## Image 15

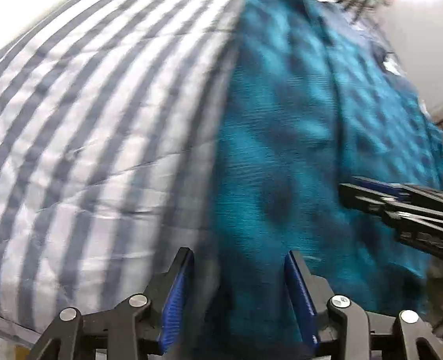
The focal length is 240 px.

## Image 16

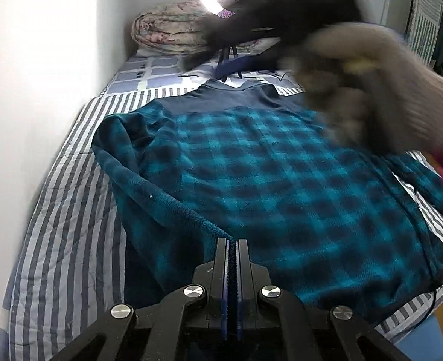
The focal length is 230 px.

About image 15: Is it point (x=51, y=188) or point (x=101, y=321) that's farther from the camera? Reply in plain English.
Of point (x=51, y=188) and point (x=101, y=321), the one with the larger depth is point (x=51, y=188).

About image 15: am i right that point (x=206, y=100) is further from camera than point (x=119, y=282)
Yes.

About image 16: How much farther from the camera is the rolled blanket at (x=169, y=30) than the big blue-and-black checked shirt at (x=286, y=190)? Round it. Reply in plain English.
Compared with the big blue-and-black checked shirt at (x=286, y=190), the rolled blanket at (x=169, y=30) is farther from the lens by 0.69 m.

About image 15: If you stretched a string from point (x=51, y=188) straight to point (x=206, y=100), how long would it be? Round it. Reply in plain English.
The actual distance between point (x=51, y=188) and point (x=206, y=100) is close to 0.12 m.

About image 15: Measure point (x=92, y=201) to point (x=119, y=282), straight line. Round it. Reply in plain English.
From point (x=92, y=201) to point (x=119, y=282) it is 0.04 m.

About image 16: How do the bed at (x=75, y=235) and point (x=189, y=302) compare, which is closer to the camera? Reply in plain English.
In the comparison between the bed at (x=75, y=235) and point (x=189, y=302), the closer to the camera is point (x=189, y=302).

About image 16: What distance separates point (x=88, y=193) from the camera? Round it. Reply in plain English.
From the lens, point (x=88, y=193) is about 0.33 m away.

